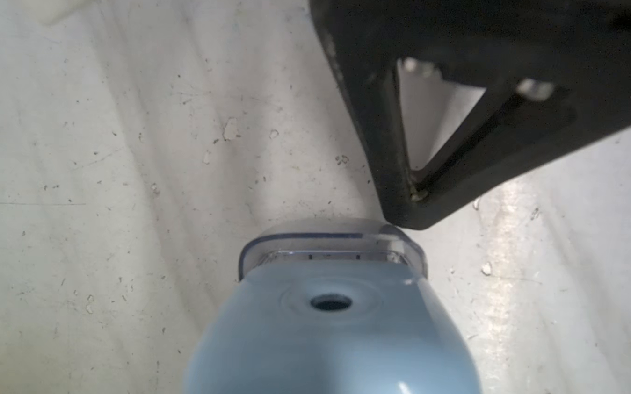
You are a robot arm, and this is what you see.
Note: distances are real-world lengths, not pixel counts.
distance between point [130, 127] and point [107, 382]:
11 centimeters
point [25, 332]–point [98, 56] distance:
13 centimeters
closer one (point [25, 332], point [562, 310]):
point [562, 310]
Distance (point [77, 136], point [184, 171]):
5 centimeters
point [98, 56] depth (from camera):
14 centimeters
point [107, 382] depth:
15 centimeters
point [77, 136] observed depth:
14 centimeters
